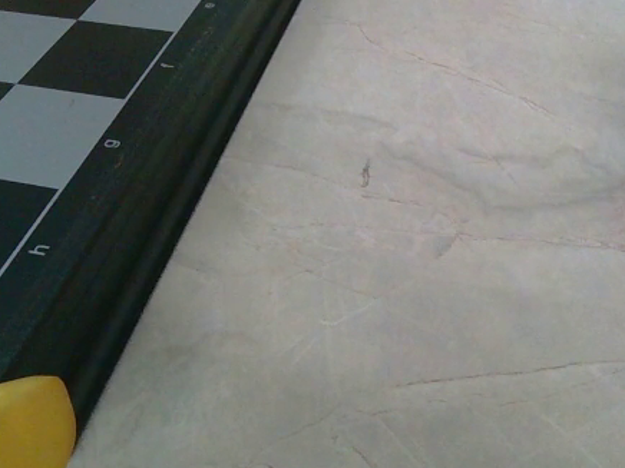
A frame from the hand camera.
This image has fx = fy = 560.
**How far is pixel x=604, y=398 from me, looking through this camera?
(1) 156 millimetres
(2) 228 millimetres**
(1)

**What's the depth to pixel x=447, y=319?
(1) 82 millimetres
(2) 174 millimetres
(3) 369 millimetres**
(2)

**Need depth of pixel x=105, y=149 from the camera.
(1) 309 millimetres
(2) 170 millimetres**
(2)

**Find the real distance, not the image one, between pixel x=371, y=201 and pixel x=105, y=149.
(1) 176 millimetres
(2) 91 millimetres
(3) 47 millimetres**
(2)

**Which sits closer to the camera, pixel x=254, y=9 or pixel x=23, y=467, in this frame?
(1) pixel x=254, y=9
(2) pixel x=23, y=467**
(2)

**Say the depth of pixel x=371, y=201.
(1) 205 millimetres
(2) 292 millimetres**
(1)

